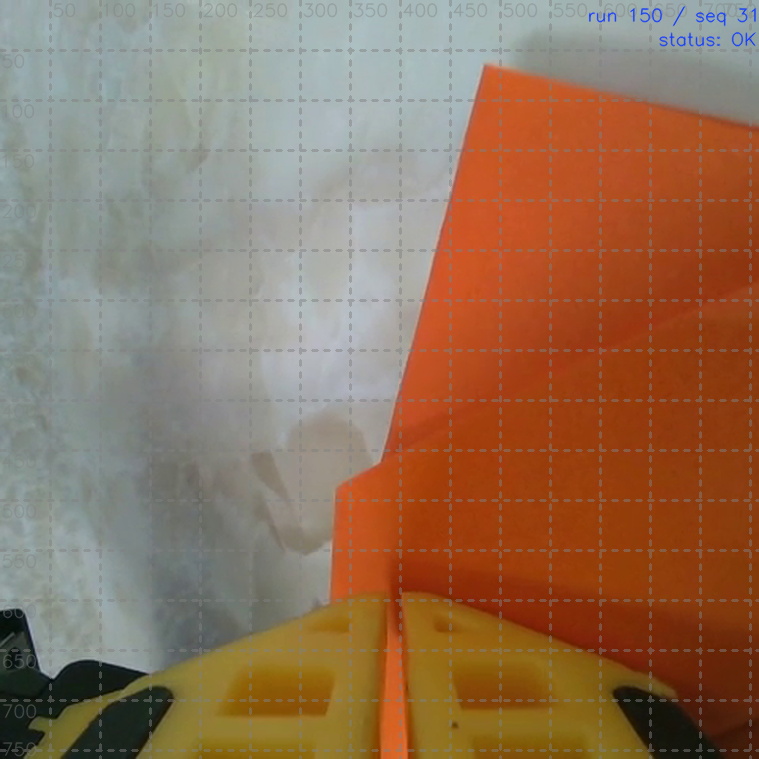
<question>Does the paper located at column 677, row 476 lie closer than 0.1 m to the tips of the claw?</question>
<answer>yes</answer>
